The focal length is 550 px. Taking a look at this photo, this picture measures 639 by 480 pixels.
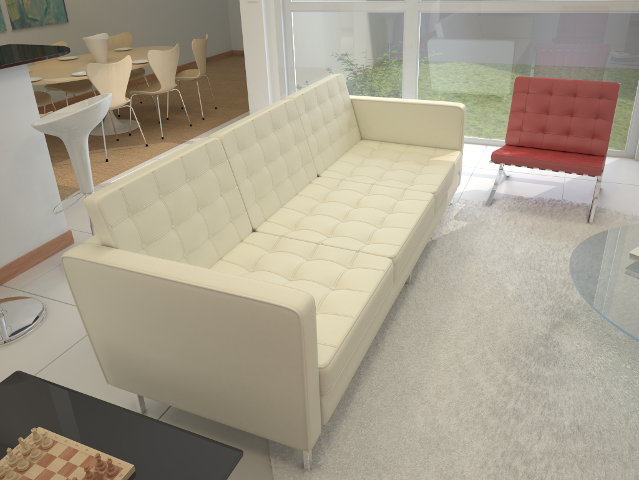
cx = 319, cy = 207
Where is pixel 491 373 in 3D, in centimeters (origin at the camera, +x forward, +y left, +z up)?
(240, -75, -72)

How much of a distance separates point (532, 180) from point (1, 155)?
3700 millimetres

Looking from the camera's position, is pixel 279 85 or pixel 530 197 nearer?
pixel 530 197

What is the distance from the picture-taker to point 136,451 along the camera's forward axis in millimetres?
1569

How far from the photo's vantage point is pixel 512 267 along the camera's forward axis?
319cm

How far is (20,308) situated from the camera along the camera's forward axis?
9.55ft

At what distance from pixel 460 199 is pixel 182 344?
2714mm

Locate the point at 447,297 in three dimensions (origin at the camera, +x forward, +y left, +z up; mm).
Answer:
(2929, -680, -479)

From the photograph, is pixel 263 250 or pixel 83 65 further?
pixel 83 65

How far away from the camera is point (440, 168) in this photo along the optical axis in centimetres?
346

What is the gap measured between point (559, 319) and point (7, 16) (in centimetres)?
656

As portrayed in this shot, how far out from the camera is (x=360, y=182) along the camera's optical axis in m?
3.29

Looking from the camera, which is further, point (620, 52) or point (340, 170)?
point (620, 52)

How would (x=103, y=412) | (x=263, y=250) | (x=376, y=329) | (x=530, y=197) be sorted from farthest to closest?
(x=530, y=197) > (x=263, y=250) > (x=376, y=329) > (x=103, y=412)

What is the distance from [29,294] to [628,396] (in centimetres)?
303

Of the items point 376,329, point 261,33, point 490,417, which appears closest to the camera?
point 490,417

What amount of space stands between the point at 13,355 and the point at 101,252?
1.09 m

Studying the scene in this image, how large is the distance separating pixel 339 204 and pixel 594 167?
5.66ft

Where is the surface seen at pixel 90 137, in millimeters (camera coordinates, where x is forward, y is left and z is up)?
(5944, 2461, 753)

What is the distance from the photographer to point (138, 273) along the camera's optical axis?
1.85 meters

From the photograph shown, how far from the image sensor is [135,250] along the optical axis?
208cm

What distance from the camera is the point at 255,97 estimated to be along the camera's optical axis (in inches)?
231

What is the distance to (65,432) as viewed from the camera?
164 cm
